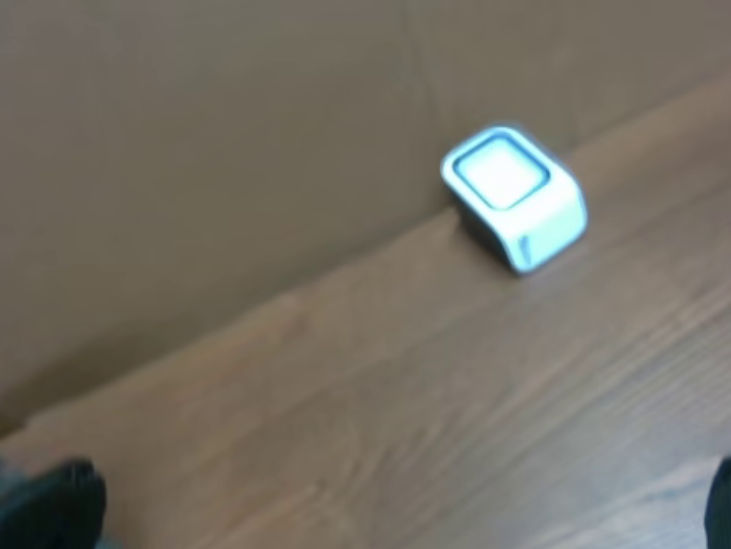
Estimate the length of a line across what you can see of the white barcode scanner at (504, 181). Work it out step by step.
Real size ≈ 14.2 cm
Opposite edges: (472, 137), (557, 251)
Size in pixels = sqrt((557 - 472)^2 + (251 - 137)^2) = 142 px
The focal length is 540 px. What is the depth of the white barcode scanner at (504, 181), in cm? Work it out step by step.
Distance from the camera = focal length * real size / size in pixels = 540 * 14.2 / 142 = 54.0 cm
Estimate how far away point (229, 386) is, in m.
0.568
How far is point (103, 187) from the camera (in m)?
0.527
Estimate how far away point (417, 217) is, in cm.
64.2
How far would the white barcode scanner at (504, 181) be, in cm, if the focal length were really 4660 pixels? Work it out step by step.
Distance from the camera = focal length * real size / size in pixels = 4660 * 14.2 / 142 = 466.0 cm
